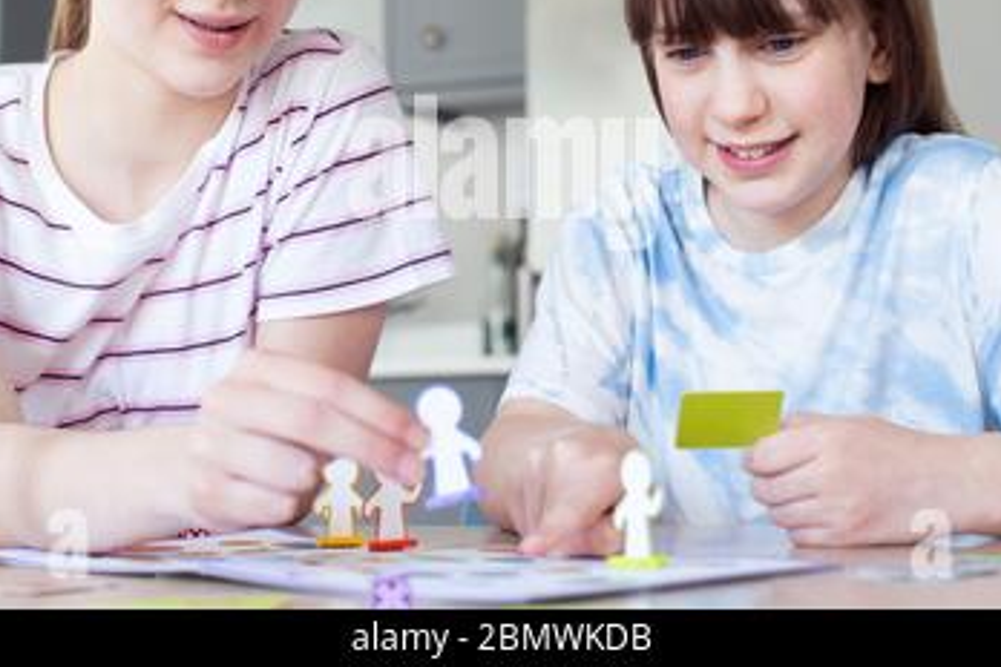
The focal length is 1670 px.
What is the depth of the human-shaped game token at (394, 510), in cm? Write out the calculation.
Opposite edges: (379, 476), (379, 552)
Physical span ≈ 3.9 cm
Span in the image = 552 - 476 = 76 px
Distance from the camera = focal length × physical span / span in the image = 1670 × 3.9 / 76 = 85.7 cm
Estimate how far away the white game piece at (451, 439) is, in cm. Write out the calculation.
Opposite edges: (441, 384), (455, 505)
Physical span ≈ 5.8 cm
Span in the image = √((455 - 441)² + (505 - 384)²) = 122 px
Distance from the camera = focal length × physical span / span in the image = 1670 × 5.8 / 122 = 79.4 cm
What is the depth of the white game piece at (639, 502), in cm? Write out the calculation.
Opposite edges: (636, 449), (636, 568)
Physical span ≈ 5.3 cm
Span in the image = 568 - 449 = 119 px
Distance from the camera = focal length × physical span / span in the image = 1670 × 5.3 / 119 = 74.4 cm
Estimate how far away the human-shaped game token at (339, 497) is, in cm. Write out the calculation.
Opposite edges: (339, 458), (339, 548)
Physical span ≈ 4.8 cm
Span in the image = 548 - 458 = 90 px
Distance from the camera = focal length × physical span / span in the image = 1670 × 4.8 / 90 = 89.1 cm
